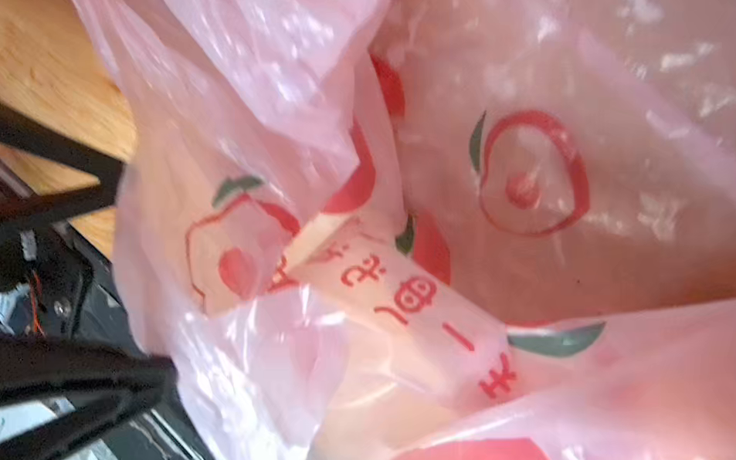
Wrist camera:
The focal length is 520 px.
**I'd like the distance from the camera to the surface at (501,131).**
226 mm

**Give me the range from the camera to the surface at (274,232).**
166 mm

**What depth would a depth sensor at the camera report for the surface at (624,194)?**
204 mm

**checking depth order, the surface at (85,381) or the surface at (527,38) nearer the camera?**
The surface at (85,381)

**If you measured from the camera, would the surface at (235,387) or the surface at (730,59) be closer?**
The surface at (235,387)

**Q: distance between the surface at (501,131) and the surface at (235,387)?**
147 mm

**How far is the surface at (85,381) to the surface at (527,38)?**
201 mm

